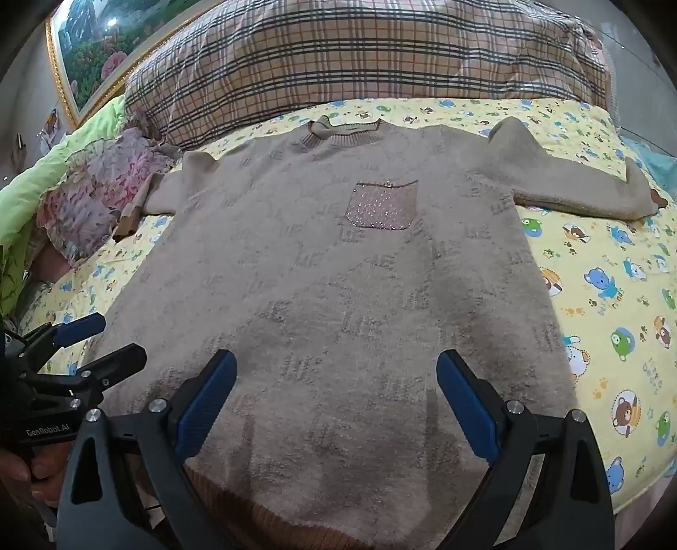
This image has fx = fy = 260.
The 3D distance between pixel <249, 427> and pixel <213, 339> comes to 7.7 cm.
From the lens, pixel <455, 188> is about 25.8 cm away.
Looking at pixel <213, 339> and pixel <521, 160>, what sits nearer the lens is pixel <213, 339>.
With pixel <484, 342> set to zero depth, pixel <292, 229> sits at 13.7 cm.
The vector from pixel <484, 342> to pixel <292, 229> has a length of 21.3 cm.
